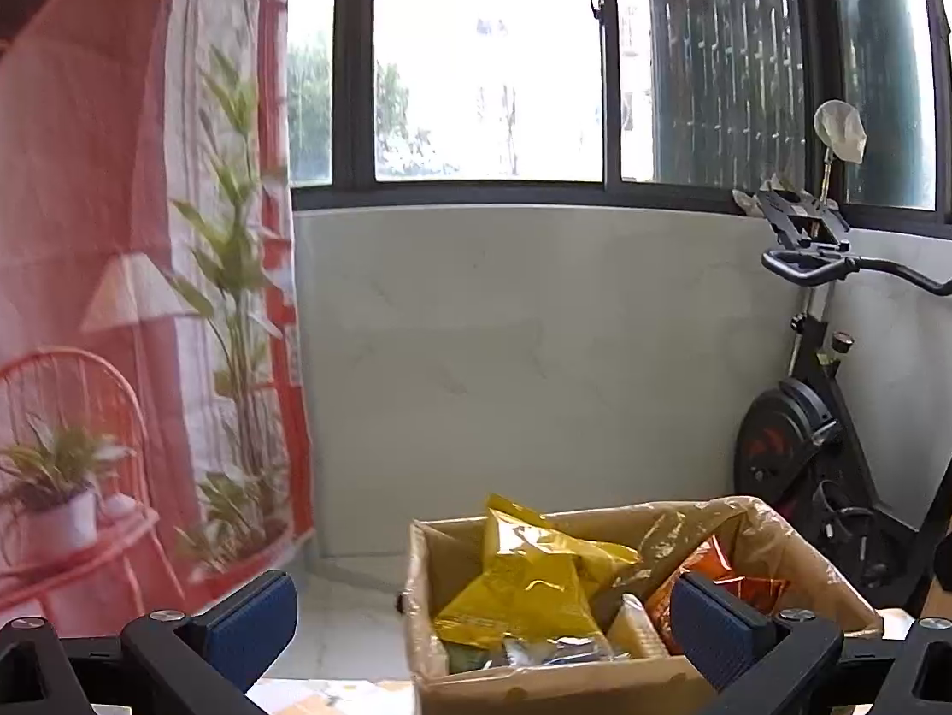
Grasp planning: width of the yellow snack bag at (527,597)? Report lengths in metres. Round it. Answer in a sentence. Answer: The yellow snack bag at (527,597) is approximately 0.06 m in width.
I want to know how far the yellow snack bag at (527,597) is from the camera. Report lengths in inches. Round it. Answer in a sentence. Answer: The depth of the yellow snack bag at (527,597) is 17 in.
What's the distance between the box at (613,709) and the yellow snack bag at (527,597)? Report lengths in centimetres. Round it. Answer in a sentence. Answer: Measured in 3D, the distance from the box at (613,709) to the yellow snack bag at (527,597) is 12 cm.
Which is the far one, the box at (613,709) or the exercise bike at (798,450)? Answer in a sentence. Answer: Of the box at (613,709) and the exercise bike at (798,450), the more remote from the camera is the exercise bike.
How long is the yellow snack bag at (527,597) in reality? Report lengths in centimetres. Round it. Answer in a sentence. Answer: The length of the yellow snack bag at (527,597) is about 10 cm.
